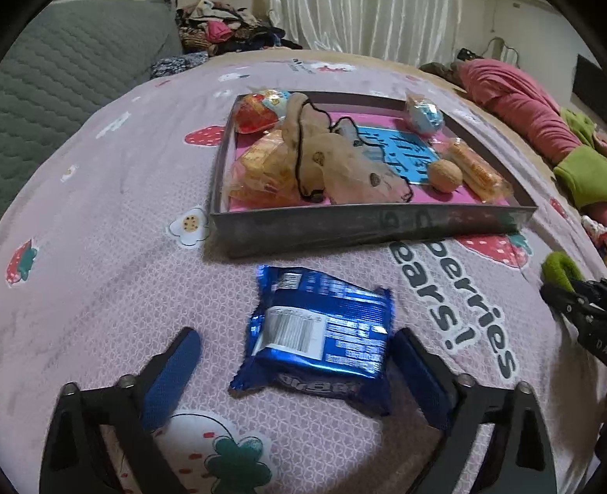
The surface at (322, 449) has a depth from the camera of 73mm.
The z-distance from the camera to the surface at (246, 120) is 210mm.
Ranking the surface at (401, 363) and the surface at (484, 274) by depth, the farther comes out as the surface at (484, 274).
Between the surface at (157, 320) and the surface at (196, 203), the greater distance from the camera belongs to the surface at (196, 203).
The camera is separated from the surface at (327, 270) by 140mm.
